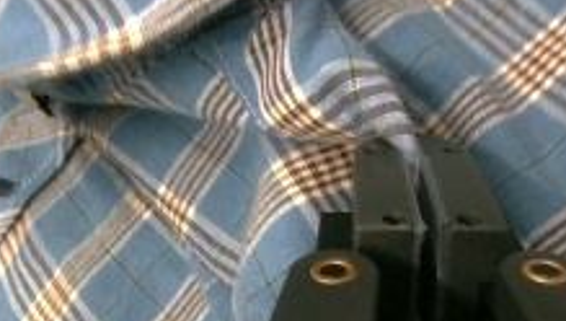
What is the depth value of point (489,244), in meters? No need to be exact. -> about 0.08 m
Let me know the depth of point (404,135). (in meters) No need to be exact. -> about 0.12 m
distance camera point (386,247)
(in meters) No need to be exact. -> about 0.08 m
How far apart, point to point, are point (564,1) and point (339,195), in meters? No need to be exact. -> about 0.09 m
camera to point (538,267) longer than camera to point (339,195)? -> no
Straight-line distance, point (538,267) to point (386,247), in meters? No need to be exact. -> about 0.02 m
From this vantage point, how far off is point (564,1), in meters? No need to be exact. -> about 0.15 m
